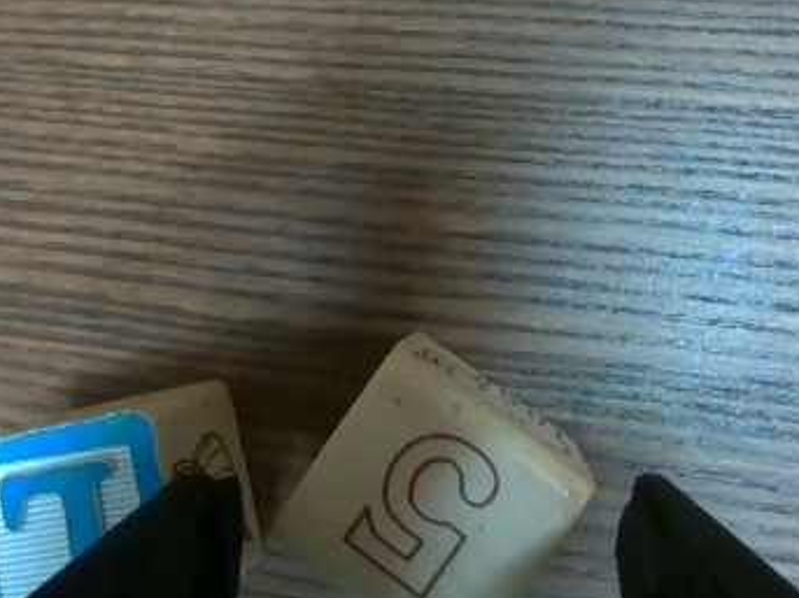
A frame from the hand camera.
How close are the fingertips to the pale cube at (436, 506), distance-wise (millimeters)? 7mm
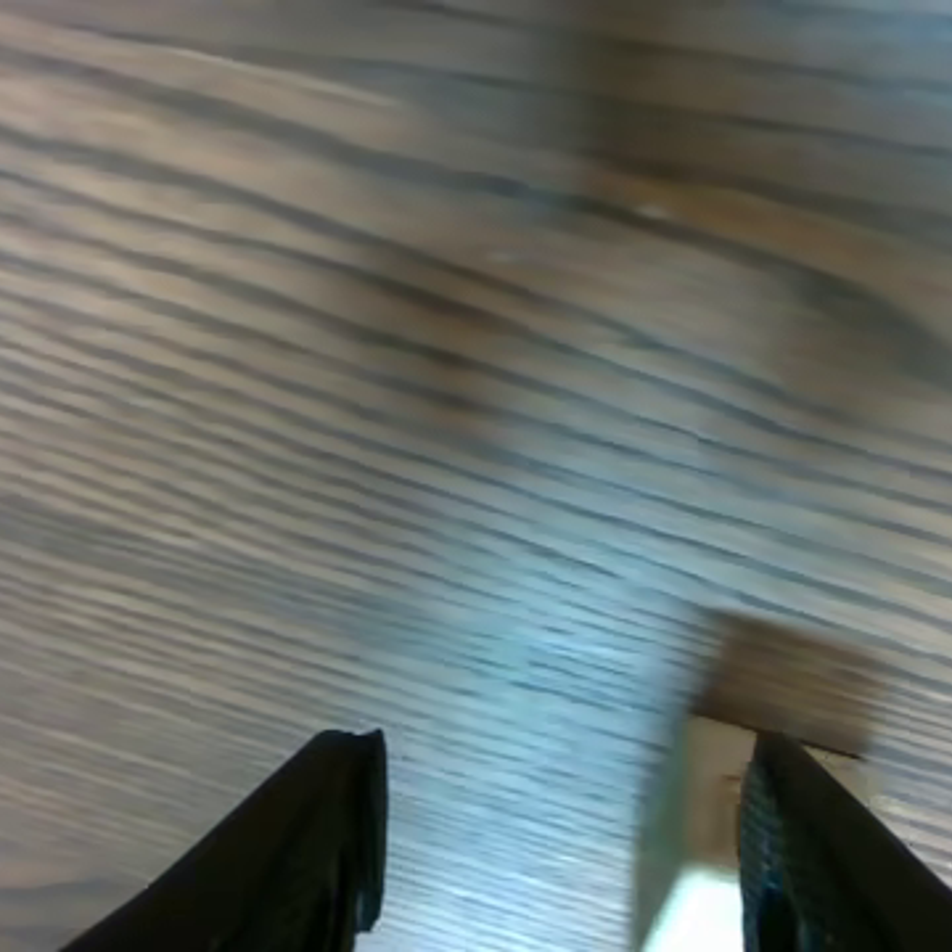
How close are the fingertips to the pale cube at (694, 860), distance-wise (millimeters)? 32mm
